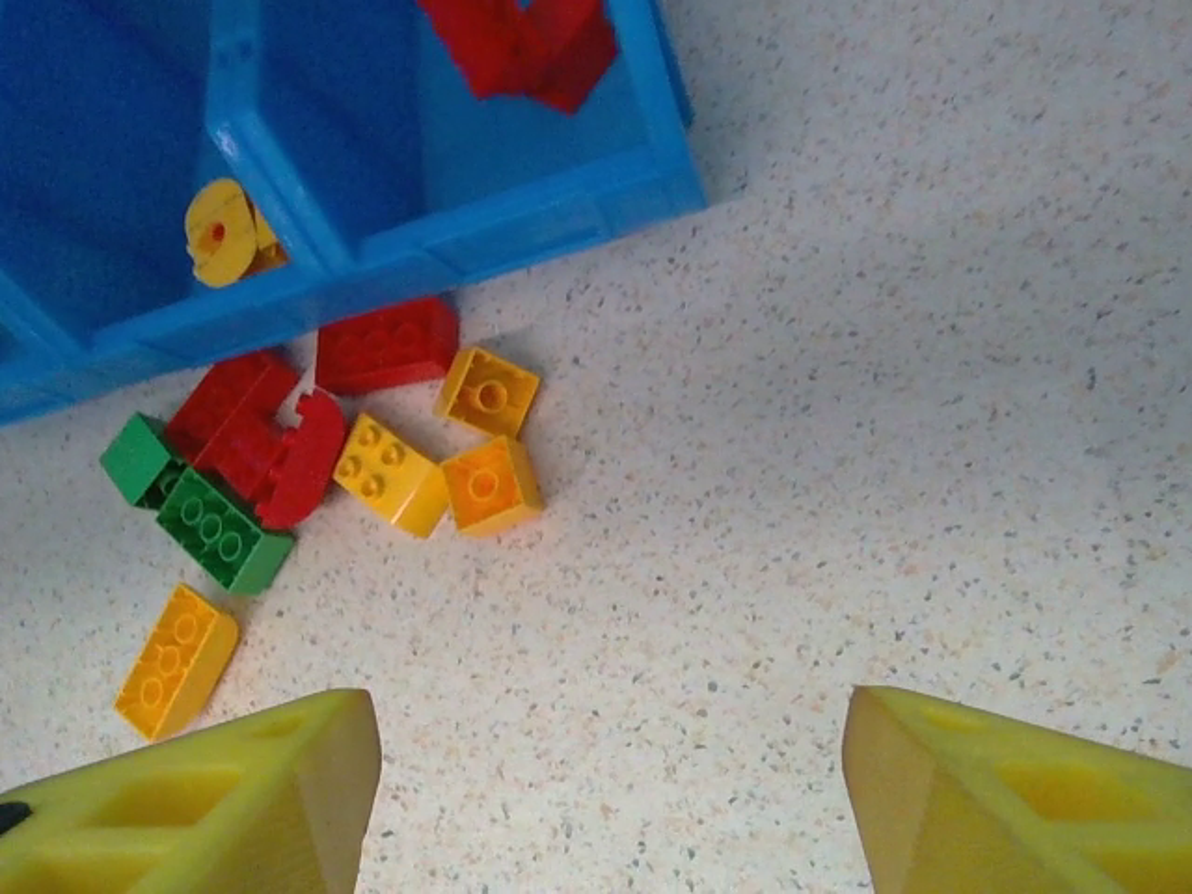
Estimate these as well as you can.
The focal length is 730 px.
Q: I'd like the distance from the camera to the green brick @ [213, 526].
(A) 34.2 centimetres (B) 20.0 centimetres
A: (A) 34.2 centimetres
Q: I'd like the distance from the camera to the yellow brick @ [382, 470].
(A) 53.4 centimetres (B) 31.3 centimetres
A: (B) 31.3 centimetres
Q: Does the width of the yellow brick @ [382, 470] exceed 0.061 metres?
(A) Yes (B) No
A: (B) No
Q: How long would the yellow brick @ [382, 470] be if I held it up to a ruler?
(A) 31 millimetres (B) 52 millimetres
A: (B) 52 millimetres
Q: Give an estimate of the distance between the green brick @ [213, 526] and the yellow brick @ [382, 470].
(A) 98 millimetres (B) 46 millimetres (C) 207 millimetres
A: (A) 98 millimetres
